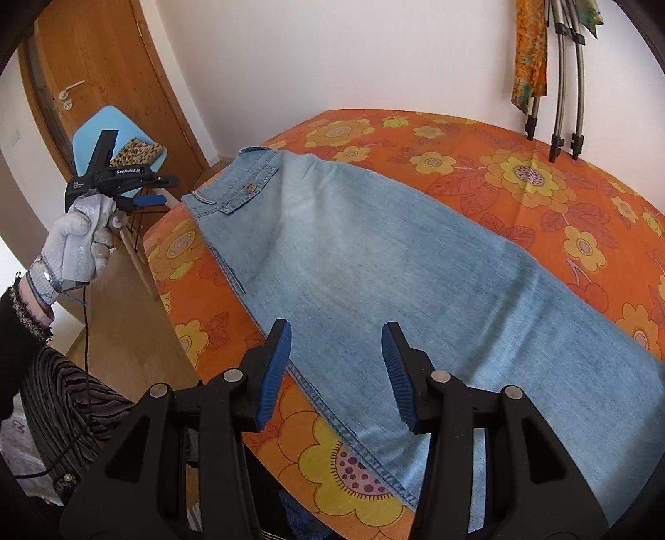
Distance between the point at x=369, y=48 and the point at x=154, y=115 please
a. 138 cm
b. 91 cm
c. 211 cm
a.
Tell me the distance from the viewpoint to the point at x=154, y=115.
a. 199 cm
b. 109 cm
b.
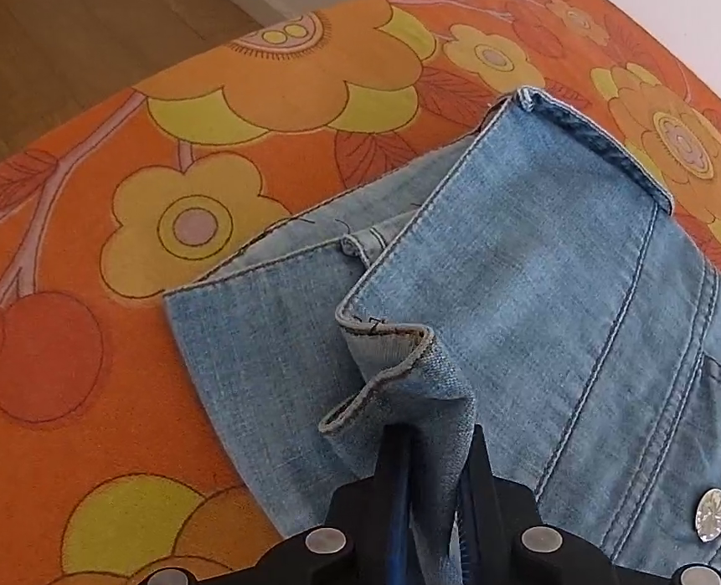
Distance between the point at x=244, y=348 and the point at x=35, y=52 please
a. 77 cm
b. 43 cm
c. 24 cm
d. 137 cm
a.
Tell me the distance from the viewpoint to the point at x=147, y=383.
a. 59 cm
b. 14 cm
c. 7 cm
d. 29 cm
b.
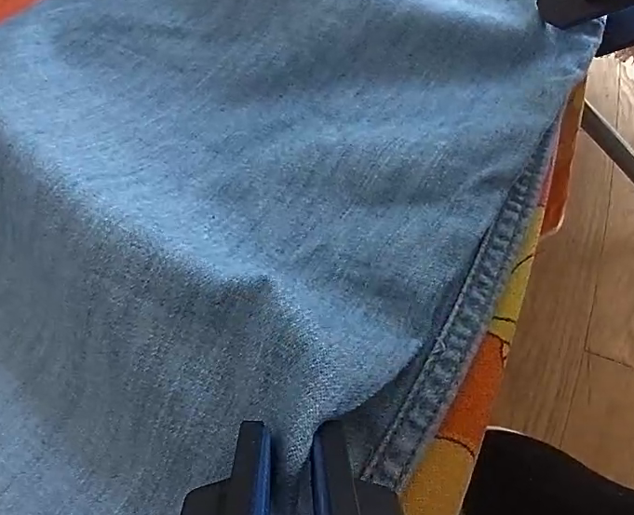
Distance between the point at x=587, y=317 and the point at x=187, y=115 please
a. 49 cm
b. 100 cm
a.
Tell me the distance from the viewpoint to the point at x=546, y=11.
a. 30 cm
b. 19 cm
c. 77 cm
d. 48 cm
b.
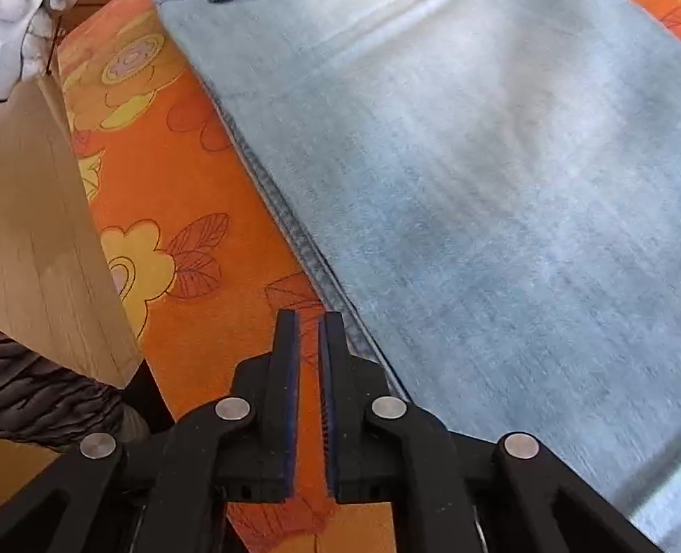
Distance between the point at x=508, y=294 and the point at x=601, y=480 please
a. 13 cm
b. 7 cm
b.
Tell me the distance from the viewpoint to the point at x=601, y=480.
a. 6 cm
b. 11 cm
b.
